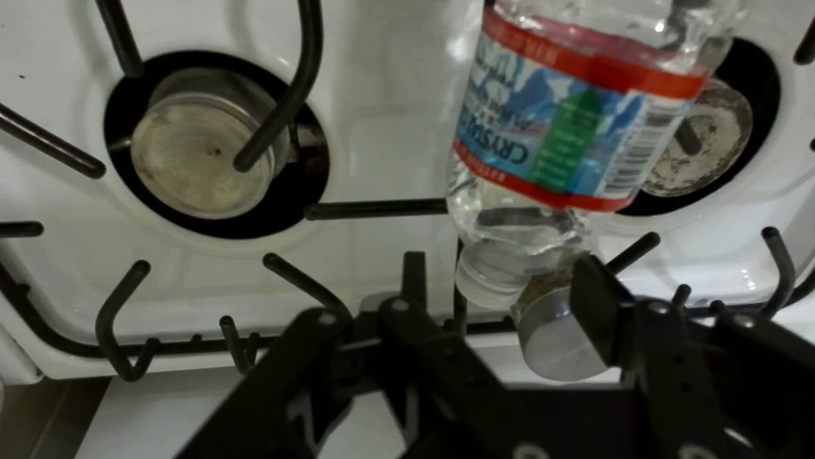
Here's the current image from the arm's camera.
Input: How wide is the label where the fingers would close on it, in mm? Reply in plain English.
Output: 58 millimeters or so.
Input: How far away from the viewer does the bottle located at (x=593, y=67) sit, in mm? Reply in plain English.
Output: Depth: 114 millimeters.
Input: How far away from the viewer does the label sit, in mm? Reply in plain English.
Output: Estimated at 121 millimeters.
